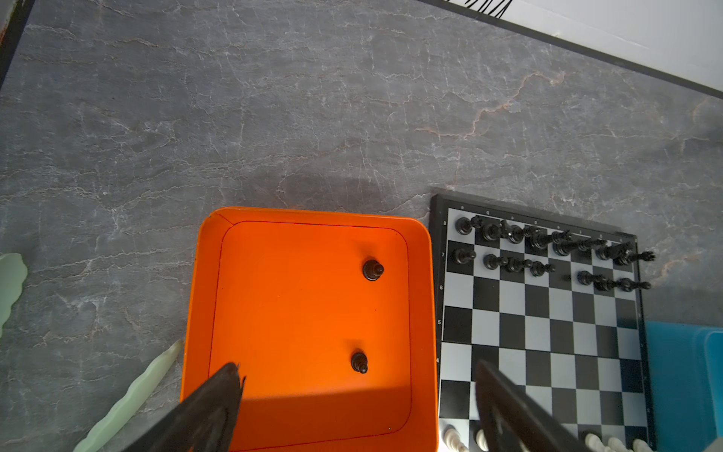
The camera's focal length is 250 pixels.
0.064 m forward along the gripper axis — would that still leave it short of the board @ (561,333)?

Yes.

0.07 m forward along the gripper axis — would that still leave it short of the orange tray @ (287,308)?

Yes.

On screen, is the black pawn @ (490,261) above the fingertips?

Yes.

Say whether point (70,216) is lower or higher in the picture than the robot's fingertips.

Higher.

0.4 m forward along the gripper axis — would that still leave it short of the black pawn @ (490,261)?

No.

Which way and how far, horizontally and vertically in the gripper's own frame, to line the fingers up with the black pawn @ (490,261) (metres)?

0.140 m to the right / 0.058 m down.

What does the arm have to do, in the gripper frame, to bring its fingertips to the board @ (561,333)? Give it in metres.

0.224 m to the right / 0.132 m down / 0.137 m forward.

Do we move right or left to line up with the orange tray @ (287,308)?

Left.

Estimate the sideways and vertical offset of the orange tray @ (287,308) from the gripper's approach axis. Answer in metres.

0.065 m to the left / 0.080 m down.

